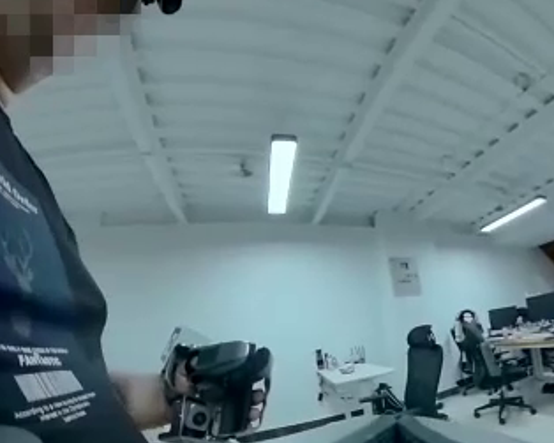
Q: From where this photo was taken, how far away is the surface at (415, 390) in m? Answer in a sentence.
A: Seen from the camera, the surface at (415, 390) lies at a depth of 1.44 m.
Q: What's the z-distance of the surface at (239, 182) from the camera in m? Answer in a sentence.
A: The range from the camera to the surface at (239, 182) is 3.34 m.
Q: What's the distance to the surface at (332, 311) from the camera position in m? Answer in a sentence.
A: In this image, the depth of the surface at (332, 311) is roughly 3.28 m.
Q: Camera distance of the surface at (348, 277) in m? Answer in a sentence.
A: The estimated depth of the surface at (348, 277) from the camera is 3.48 m.
